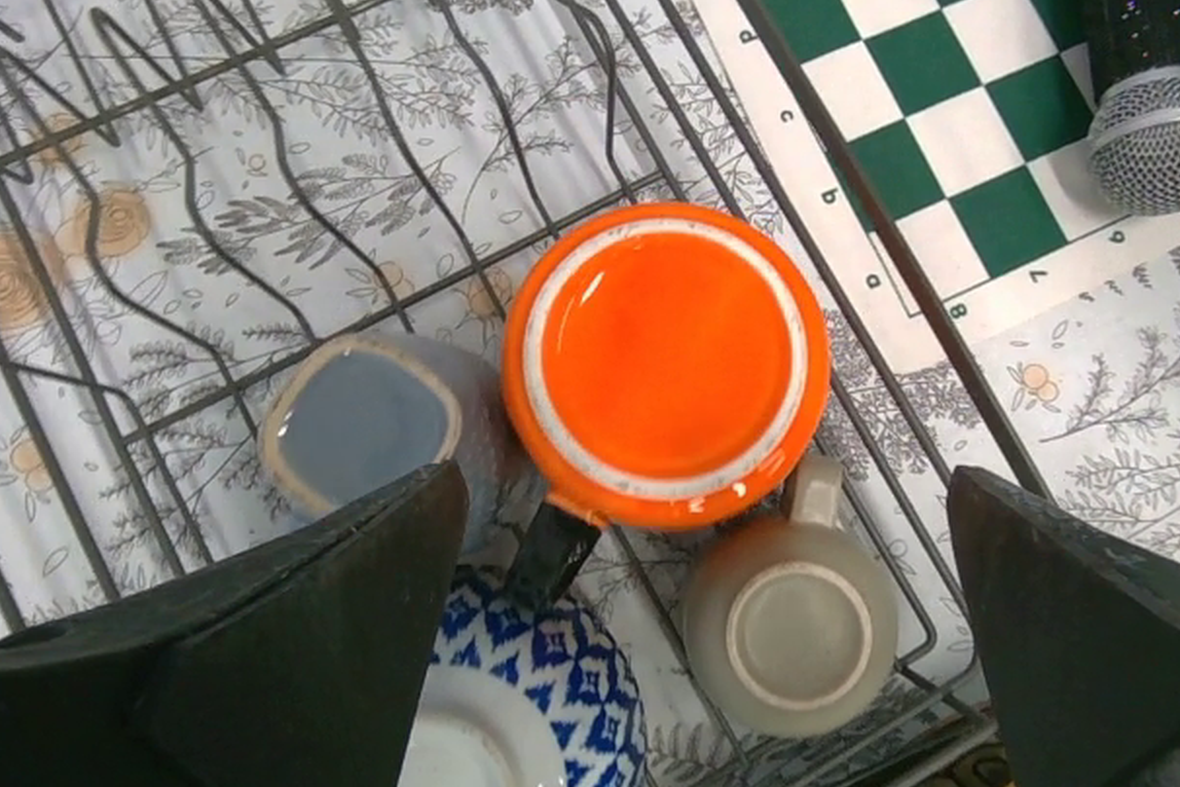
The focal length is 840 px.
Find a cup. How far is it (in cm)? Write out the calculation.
Location: (789, 599)
Edges: (713, 702), (868, 551)
Apparent size = √((868 - 713)² + (702 - 551)²) = 216 px
Physical size ≈ 6.0 cm
Distance from the camera = focal length × physical size / apparent size = 840 × 6.0 / 216 = 23.3 cm
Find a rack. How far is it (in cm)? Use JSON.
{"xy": [125, 53], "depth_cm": 32.0}
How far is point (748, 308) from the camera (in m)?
0.208
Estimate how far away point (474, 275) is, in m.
0.316
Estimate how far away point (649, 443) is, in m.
0.203
